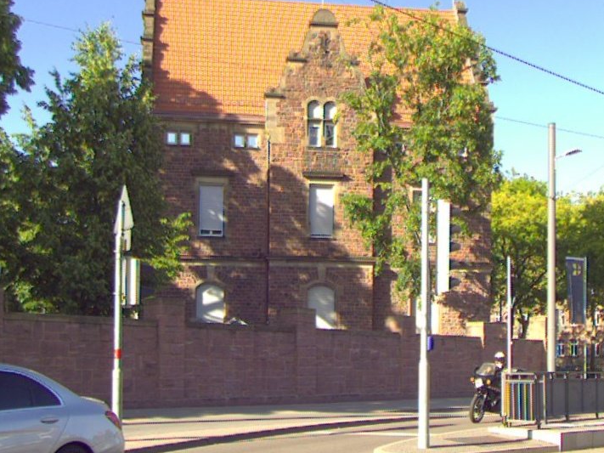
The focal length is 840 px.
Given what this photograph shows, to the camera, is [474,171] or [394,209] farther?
[394,209]

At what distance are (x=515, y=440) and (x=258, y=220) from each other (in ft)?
94.4

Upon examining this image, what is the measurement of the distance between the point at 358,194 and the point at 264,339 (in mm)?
15139

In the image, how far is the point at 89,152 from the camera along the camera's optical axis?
23670 millimetres

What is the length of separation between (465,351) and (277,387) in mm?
9679

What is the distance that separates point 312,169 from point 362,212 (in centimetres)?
493

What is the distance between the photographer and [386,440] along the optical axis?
40.6ft

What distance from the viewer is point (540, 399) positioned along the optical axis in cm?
1642

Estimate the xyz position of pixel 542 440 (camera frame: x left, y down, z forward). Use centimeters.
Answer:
(-397, 339, 1358)

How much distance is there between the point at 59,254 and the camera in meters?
22.3

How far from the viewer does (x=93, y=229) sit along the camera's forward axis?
22.0 meters

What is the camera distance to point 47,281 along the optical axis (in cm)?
2312

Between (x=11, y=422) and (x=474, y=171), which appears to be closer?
(x=11, y=422)

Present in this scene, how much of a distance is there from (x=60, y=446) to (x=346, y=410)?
40.2ft

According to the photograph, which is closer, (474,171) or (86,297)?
(86,297)

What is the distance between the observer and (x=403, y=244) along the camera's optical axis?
4212cm

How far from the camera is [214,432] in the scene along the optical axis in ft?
48.2

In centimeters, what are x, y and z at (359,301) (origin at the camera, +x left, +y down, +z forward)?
(-280, 352, 4065)

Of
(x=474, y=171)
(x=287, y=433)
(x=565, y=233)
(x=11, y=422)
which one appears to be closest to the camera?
(x=11, y=422)

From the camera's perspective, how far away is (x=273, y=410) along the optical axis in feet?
62.1

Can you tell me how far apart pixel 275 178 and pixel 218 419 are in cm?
2547

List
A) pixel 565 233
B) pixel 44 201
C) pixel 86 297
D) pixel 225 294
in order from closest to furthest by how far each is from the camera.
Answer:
pixel 86 297 < pixel 44 201 < pixel 225 294 < pixel 565 233

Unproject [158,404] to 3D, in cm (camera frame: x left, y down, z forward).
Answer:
(341, 404, 1945)
